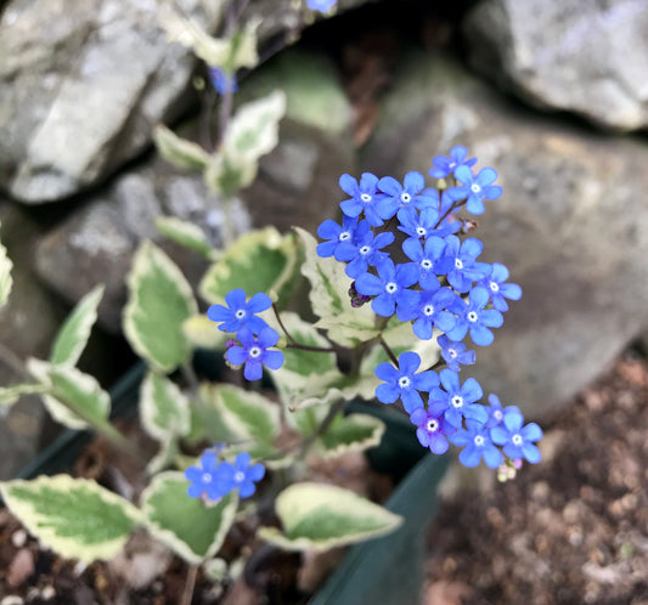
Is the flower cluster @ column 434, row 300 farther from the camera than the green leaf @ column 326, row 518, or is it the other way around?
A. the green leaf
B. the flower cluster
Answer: A
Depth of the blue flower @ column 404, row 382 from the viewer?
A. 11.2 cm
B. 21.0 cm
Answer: A
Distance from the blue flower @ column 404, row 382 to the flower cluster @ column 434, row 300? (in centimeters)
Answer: 1.0 cm
